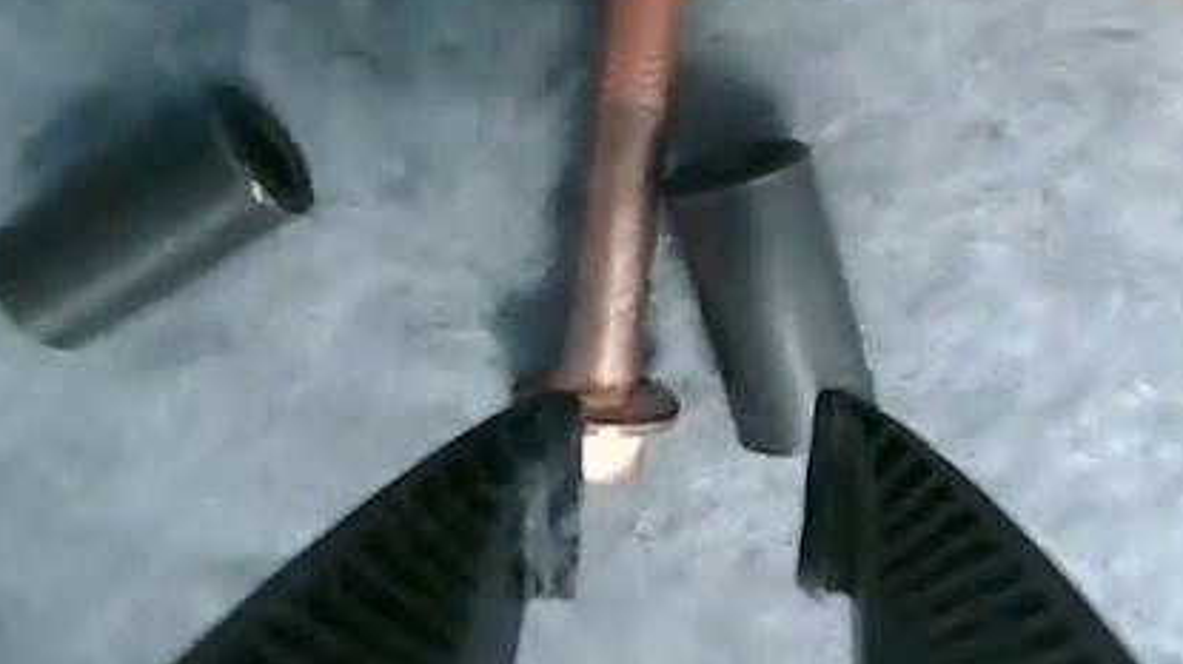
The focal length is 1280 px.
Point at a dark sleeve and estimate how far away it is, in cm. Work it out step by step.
Pixel: (768, 289)
Edges: (705, 318), (841, 274)
Size in pixels = sqrt((841 - 705)**2 + (318 - 274)**2) = 143 px
Physical size ~ 1.7 cm
Distance = focal length * physical size / size in pixels = 1280 * 1.7 / 143 = 15.2 cm
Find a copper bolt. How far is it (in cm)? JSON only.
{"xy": [631, 135], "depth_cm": 15.1}
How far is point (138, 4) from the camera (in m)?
0.153
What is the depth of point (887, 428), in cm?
12.2
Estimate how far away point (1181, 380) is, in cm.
16.5
